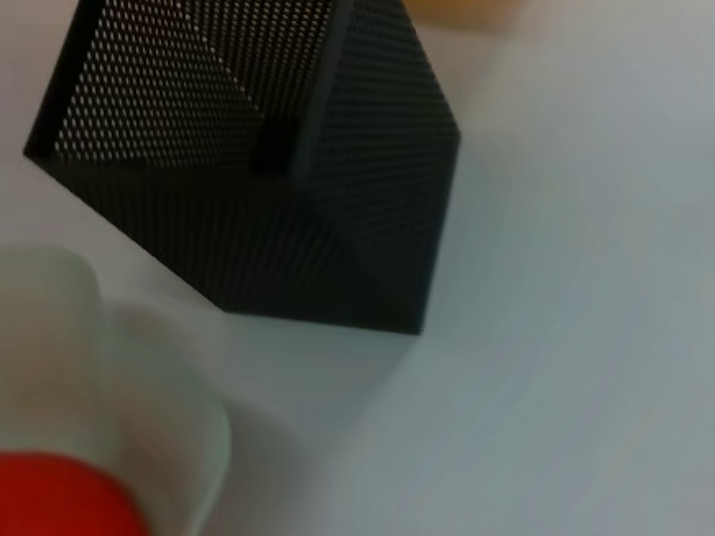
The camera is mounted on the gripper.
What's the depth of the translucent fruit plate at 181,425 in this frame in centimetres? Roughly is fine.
28 cm
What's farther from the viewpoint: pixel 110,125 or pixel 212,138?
pixel 212,138
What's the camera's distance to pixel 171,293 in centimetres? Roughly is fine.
34 cm
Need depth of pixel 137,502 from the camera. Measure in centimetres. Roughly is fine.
31 cm
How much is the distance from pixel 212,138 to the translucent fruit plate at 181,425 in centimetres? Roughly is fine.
9 cm
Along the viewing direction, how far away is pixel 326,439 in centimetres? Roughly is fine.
30 cm
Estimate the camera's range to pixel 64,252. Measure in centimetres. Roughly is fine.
30 cm
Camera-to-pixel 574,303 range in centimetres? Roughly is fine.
29 cm
